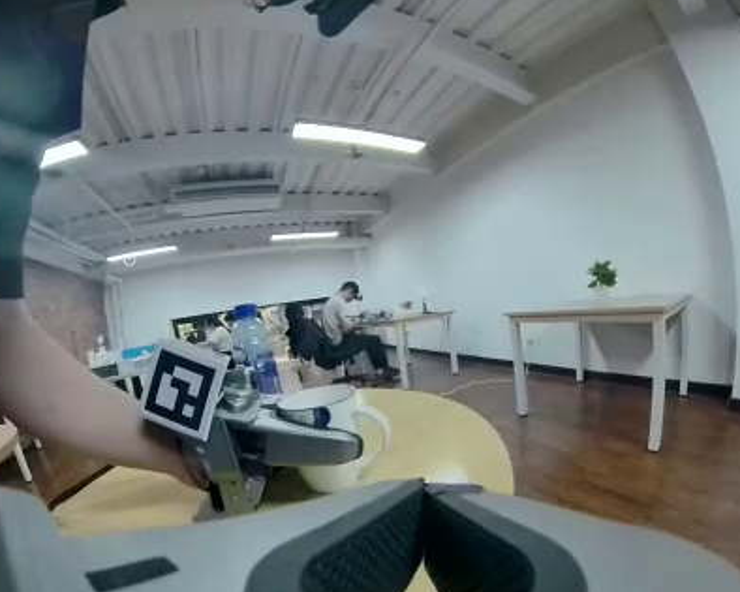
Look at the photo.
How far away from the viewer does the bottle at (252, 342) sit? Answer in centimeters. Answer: 46 cm
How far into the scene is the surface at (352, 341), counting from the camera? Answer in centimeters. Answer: 300 cm
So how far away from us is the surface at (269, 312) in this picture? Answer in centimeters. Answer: 591 cm
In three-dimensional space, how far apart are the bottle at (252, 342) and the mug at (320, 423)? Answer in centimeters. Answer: 28 cm
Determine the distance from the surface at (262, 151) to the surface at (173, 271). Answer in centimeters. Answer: 346 cm
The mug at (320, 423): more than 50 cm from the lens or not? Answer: No
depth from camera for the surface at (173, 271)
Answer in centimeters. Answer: 505 cm
